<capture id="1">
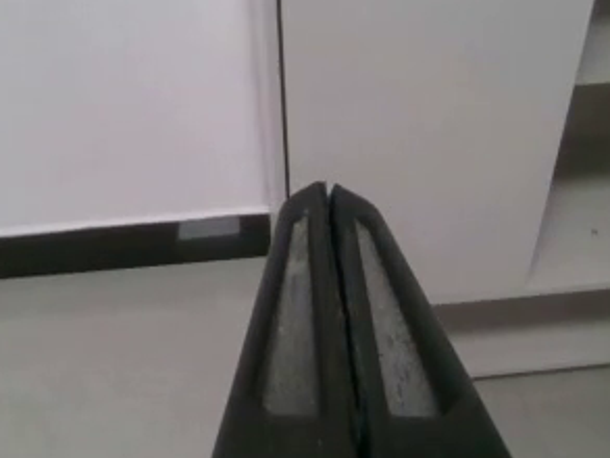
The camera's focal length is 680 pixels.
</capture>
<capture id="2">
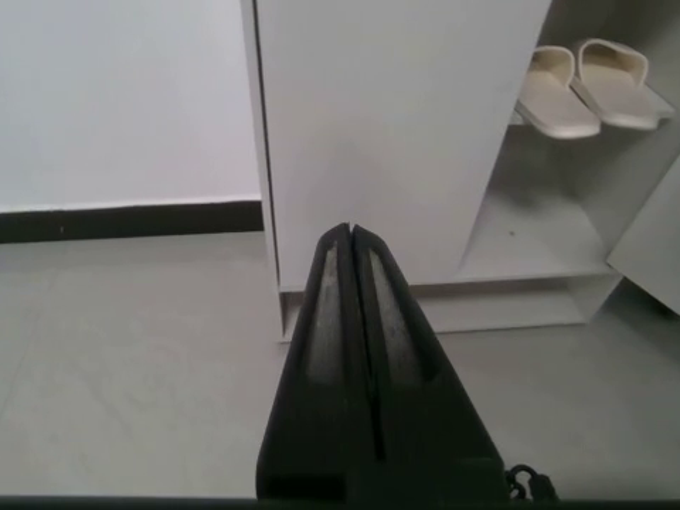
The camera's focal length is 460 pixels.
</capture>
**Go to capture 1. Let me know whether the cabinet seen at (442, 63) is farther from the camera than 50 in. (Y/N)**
N

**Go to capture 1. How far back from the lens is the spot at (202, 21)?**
26.6 in

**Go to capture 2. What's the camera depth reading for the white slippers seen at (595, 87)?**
19.1 in

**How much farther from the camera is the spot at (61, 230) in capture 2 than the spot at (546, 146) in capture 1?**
6.3 in

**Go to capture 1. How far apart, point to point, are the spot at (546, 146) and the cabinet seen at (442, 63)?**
4.7 in

